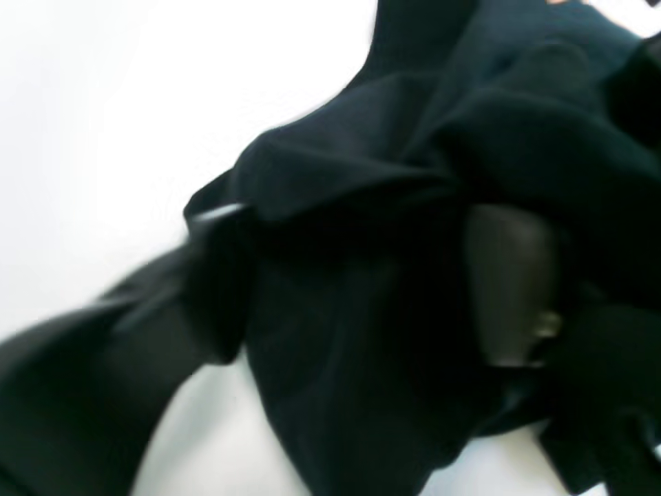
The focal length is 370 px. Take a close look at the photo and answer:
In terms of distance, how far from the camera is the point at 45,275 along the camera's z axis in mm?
199

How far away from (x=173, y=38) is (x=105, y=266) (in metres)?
0.130

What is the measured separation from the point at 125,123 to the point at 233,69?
0.064 meters

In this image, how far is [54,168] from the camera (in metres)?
0.214

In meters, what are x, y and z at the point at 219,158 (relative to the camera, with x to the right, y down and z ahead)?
(-0.055, -0.045, 0.198)

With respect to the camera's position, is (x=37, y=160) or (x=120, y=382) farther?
(x=37, y=160)

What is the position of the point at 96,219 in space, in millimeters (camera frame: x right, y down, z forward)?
(-116, -14, 201)

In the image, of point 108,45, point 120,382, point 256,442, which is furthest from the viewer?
point 108,45

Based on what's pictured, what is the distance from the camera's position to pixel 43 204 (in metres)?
0.209

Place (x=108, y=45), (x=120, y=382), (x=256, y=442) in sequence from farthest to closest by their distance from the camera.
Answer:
(x=108, y=45) > (x=256, y=442) > (x=120, y=382)

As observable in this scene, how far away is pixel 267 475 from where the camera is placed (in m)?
0.159

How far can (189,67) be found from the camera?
214 mm

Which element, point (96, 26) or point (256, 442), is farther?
point (96, 26)

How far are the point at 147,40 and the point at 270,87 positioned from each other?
3.18 inches

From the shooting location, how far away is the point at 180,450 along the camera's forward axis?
168 mm

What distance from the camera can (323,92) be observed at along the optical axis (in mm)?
197

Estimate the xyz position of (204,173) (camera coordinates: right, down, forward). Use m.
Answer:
(-0.062, -0.037, 0.198)

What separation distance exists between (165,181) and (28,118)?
0.094 metres

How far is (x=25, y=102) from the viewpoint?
0.751ft

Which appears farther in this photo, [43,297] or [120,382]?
[43,297]

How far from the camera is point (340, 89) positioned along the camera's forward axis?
195 mm

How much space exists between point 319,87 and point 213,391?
0.156 metres
